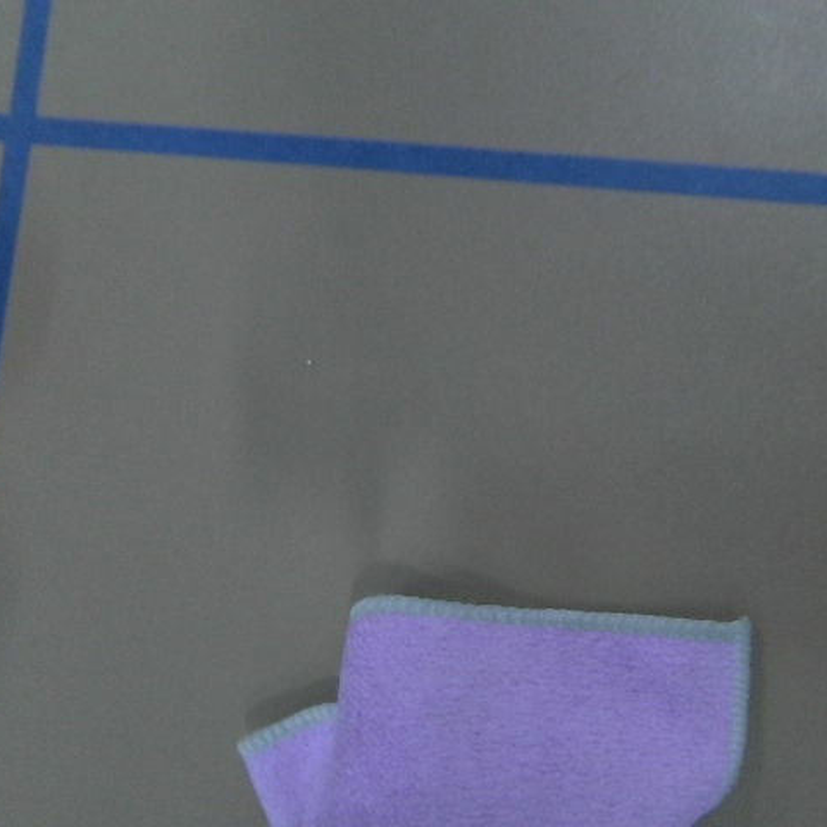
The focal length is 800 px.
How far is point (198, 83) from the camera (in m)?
0.270
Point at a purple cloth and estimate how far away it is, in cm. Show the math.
Position in the image: (488, 715)
Edges: (307, 711), (745, 711)
Size in pixels = 745 - 307 = 438 px
Physical size ~ 13.2 cm
Depth = focal length * physical size / size in pixels = 800 * 13.2 / 438 = 24.1 cm
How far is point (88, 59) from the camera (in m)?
0.276
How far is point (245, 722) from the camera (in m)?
0.258
